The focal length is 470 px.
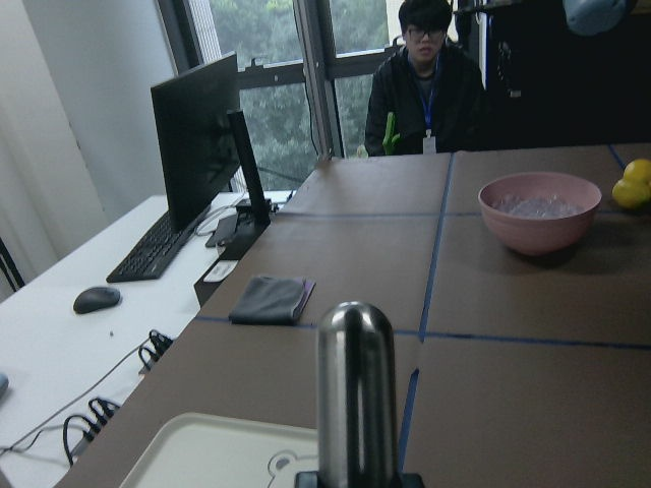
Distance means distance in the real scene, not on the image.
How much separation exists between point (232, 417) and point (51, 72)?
175.2 centimetres

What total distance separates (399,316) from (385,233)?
296 millimetres

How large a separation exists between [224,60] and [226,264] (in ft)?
1.82

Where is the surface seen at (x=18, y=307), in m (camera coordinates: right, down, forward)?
(-0.718, 0.142, 1.103)

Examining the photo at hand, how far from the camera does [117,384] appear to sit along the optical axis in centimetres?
78.7

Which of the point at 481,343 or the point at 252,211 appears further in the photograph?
the point at 252,211

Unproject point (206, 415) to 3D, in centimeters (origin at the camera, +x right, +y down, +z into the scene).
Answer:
(-15.1, 21.4, 59.9)

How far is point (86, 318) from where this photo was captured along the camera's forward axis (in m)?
1.00

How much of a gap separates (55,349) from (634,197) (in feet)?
3.66

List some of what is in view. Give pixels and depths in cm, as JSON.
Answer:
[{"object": "steel muddler", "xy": [356, 386], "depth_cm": 12.3}]

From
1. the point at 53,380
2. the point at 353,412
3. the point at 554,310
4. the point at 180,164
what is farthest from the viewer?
the point at 180,164

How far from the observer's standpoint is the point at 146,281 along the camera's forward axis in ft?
3.66

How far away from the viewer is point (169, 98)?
94.6cm

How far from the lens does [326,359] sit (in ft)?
0.42

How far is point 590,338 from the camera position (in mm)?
612

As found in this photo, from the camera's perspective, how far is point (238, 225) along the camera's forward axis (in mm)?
1206

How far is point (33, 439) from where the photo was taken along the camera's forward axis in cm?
71.3

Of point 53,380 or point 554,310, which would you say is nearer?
point 554,310
